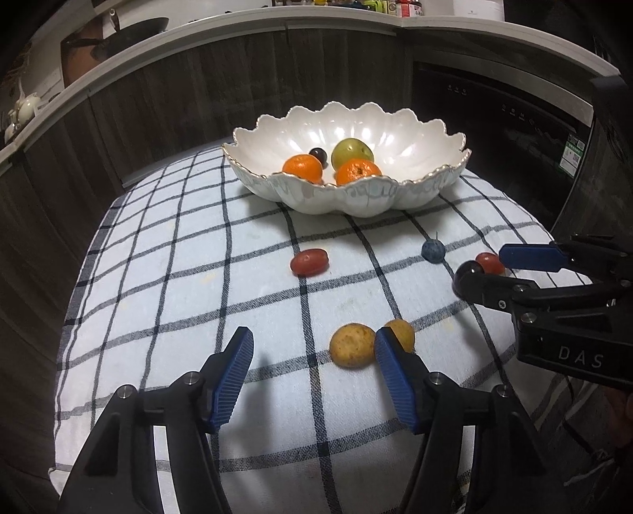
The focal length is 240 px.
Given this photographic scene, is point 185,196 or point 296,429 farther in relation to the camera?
point 185,196

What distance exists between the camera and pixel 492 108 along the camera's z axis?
37.0cm

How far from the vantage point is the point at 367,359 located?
12.6 centimetres

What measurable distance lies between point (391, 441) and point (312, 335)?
0.08m

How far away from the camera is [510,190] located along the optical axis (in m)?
0.44

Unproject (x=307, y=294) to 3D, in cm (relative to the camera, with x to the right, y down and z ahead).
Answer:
(-0.4, 1.9, 17.4)

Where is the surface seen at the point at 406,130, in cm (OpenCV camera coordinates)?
(13.9, -20.7, 30.2)

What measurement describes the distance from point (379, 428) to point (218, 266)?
0.17m

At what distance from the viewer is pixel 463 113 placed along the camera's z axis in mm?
468

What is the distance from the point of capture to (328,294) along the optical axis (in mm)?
174

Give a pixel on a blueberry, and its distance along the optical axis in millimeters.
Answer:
(432,251), 181 millimeters

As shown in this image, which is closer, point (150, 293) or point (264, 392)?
point (264, 392)

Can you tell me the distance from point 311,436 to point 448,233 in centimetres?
20.4

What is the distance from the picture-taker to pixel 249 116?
586 mm

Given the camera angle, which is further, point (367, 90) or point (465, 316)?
point (367, 90)

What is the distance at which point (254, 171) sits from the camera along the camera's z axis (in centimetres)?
26.1

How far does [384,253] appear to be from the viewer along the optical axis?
196 mm

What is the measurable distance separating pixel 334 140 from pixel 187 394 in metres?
0.38

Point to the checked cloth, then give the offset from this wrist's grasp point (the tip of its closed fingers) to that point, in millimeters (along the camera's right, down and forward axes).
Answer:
(178, 277), offset (-120, -27, 63)

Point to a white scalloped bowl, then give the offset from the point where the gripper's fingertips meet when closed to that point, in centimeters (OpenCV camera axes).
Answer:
(435, 182), offset (9.7, -10.3, 3.7)

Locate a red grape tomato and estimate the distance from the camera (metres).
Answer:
(309,262), 0.181 metres
